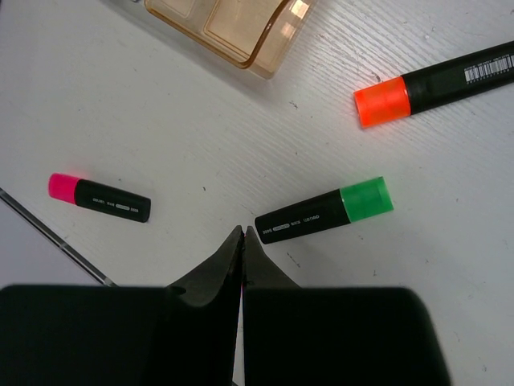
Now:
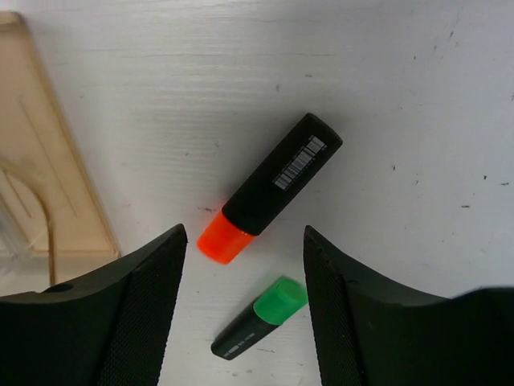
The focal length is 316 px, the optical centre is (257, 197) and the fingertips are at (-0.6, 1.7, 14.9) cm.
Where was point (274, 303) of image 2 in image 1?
[369, 192]
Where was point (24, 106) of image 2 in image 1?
out of view
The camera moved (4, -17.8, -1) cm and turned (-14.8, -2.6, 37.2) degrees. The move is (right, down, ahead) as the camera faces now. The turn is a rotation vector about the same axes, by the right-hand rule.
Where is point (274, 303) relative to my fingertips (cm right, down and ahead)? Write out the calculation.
In image 1: (369, 192)
Lens distortion: small
Without the rotation = (369, 192) rotated by (14.8, 2.6, -37.2) degrees = (337, 34)
Shift in y = 34 − 303 = -269 px
Pixels from centre = 34 − 197 = -163 px
Depth = (focal length × move down − pixels from centre × move ahead) ÷ shift = (316 × (-17.8) − (-163) × (-1)) ÷ (-269) = (-5624.8 − 163) ÷ (-269) = -5787.8 ÷ (-269) = 21.5 cm
Right of the camera = (x − centre x) × depth ÷ focal length = (274 − 257) × 21.5 ÷ 316 = 1.2 cm
Down from the camera = (y − centre y) × depth ÷ focal length = (303 − 197) × 21.5 ÷ 316 = 7.2 cm
From the fingertips = (right, down, depth) − fingertips = (1.2, 7.2, 21.5) − (-0.6, 1.7, 14.9) = (1.8, 5.5, 6.6) cm
Would closing now pinch that exact spot? no
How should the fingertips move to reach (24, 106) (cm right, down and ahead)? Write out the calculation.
In image 1: out of view, so can't triangulate
Depth by eye ≈ 16.5 cm
Right of the camera ≈ -12.4 cm
Down from the camera ≈ -4.8 cm
From the fingertips = (right, down, depth) − fingertips = (-12.4, -4.8, 16.5) − (-0.6, 1.7, 14.9) = (-11.8, -6.5, 1.6) cm
Would closing now pinch that exact spot? no
